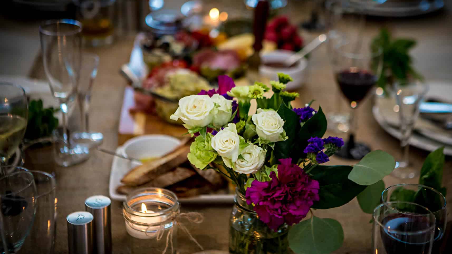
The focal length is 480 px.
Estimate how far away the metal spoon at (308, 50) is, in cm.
152.2
